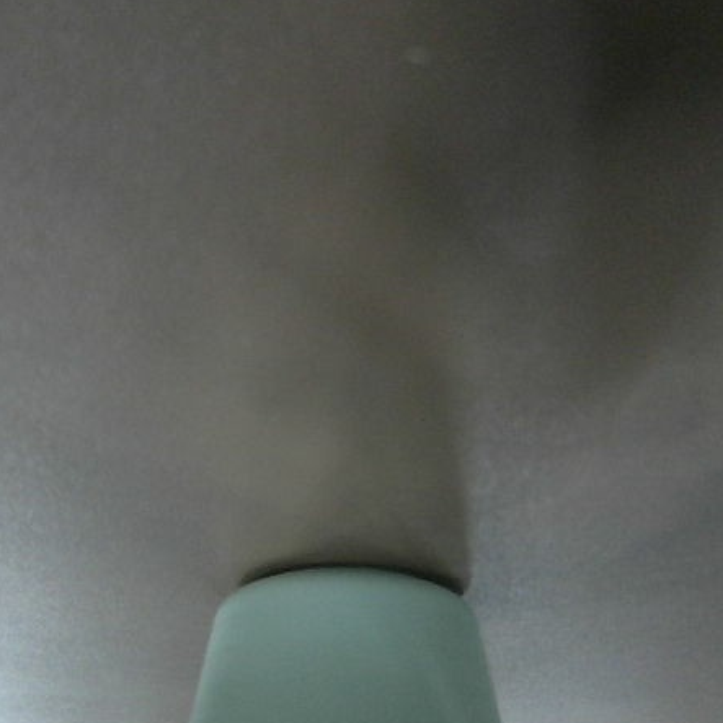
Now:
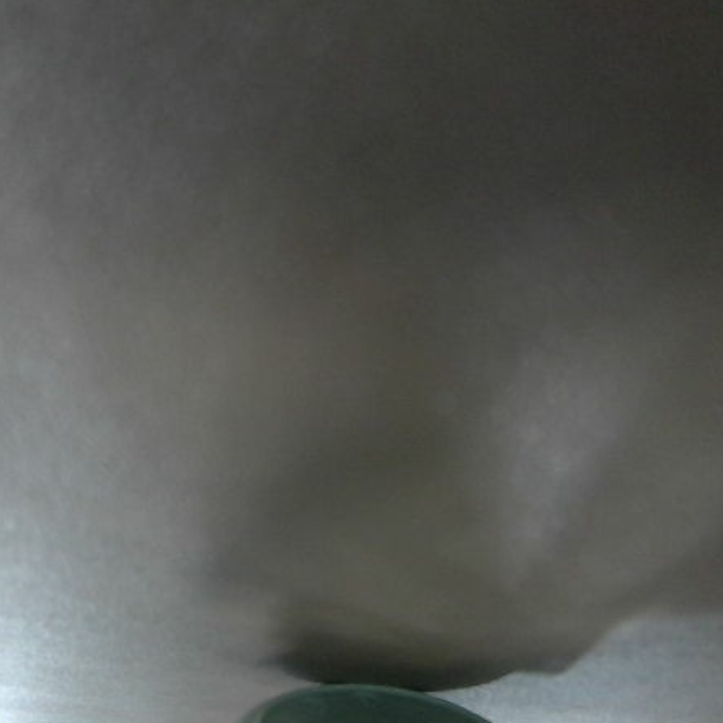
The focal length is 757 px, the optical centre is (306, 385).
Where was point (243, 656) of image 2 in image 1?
[193, 600]
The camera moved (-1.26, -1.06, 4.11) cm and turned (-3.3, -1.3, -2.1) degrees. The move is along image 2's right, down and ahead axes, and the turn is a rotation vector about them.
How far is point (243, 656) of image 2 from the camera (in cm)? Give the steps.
Match in image 1: (193, 600)
Lens distortion: small
Without the rotation = (193, 600) rotated by (3.3, 1.3, 2.1) degrees = (205, 549)
Shift in y = 549 - 656 = -107 px
Pixels from centre = 549 - 385 = 164 px
Depth = (focal length * move down - pixels from centre * move ahead) / shift = (757 * (-1.06) - 164 * 4.11) / (-107) = (-802.42 - 674.04) / (-107) = -1476.46 / (-107) = 13.8 cm
